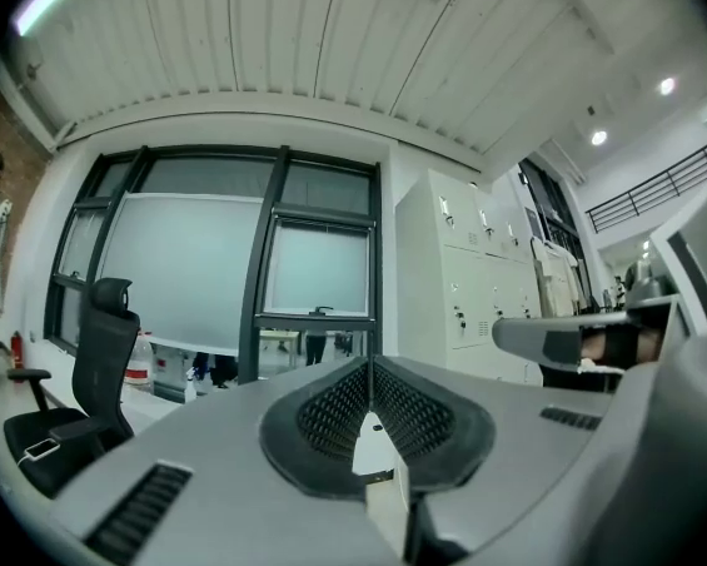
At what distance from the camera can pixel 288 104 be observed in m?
1.20

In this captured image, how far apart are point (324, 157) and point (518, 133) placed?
6.603 feet

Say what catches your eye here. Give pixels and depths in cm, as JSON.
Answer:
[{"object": "screen", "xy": [322, 272], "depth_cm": 143.9}]

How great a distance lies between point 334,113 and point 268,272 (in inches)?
57.72

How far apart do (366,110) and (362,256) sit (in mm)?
1374

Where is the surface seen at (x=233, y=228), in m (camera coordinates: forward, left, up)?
(1.318, 0.942, 0.410)

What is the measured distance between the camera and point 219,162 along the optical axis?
144.1 centimetres

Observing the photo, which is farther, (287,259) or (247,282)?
(287,259)

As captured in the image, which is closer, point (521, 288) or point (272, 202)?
point (521, 288)

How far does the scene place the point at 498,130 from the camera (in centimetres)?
128.2

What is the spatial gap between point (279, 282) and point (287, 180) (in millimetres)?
979

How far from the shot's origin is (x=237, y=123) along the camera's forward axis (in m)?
1.17

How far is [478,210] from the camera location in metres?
0.88

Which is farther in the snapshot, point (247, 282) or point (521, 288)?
point (247, 282)

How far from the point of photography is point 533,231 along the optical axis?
5.898 feet

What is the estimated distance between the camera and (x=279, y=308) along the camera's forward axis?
1314 mm

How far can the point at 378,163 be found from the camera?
1672mm

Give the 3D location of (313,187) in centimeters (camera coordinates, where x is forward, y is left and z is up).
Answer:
(163.6, 38.7, 89.4)
